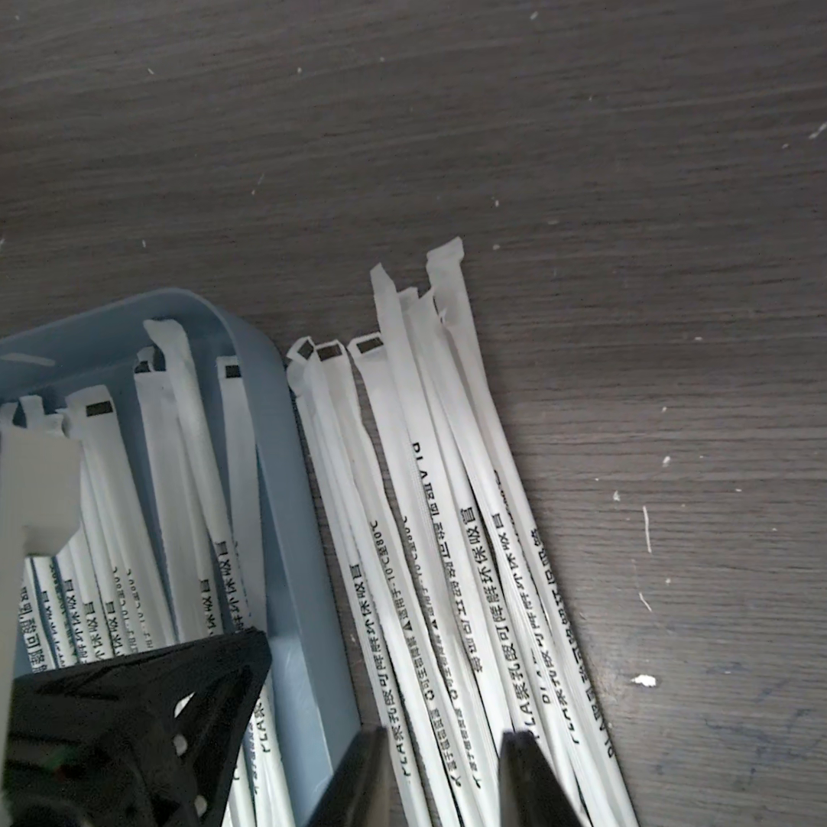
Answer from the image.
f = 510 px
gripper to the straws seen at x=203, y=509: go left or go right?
left
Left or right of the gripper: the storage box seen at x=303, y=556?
left
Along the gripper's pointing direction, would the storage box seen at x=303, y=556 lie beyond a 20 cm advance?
Nope.
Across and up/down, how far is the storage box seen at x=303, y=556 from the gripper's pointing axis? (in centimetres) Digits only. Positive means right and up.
(-6.3, -3.4)
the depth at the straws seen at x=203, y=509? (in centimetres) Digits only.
22.8
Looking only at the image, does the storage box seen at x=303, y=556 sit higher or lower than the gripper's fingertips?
Higher.
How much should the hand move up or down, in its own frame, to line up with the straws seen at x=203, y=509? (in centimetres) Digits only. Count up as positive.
-3.2
